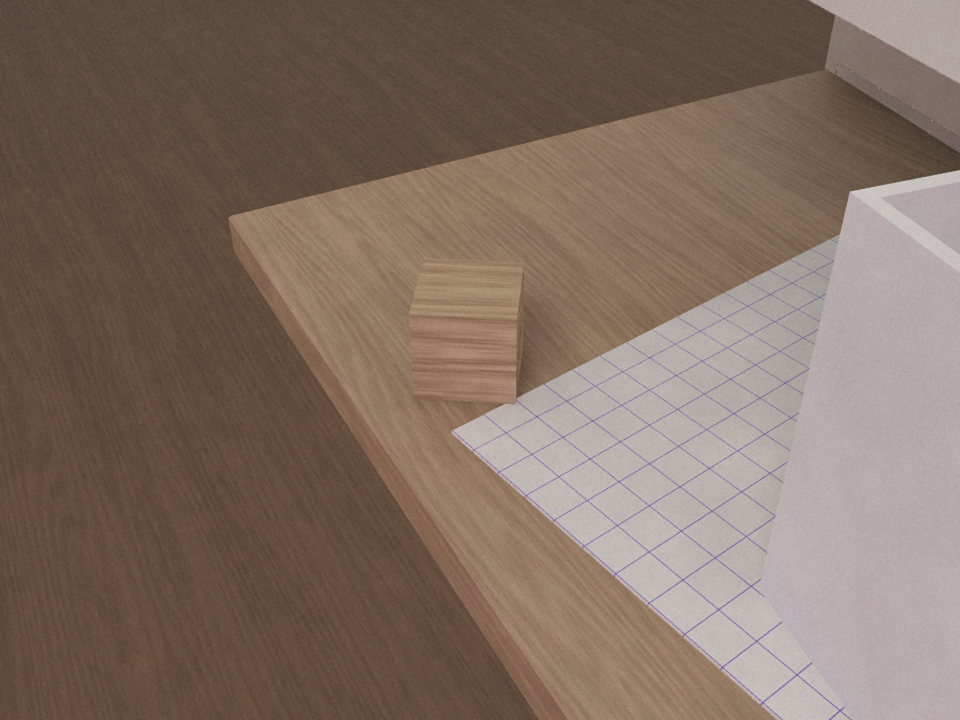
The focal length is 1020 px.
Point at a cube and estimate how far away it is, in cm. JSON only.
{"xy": [467, 330], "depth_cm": 45.9}
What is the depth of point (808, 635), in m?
0.364
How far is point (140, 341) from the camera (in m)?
1.669
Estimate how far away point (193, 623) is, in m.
1.213
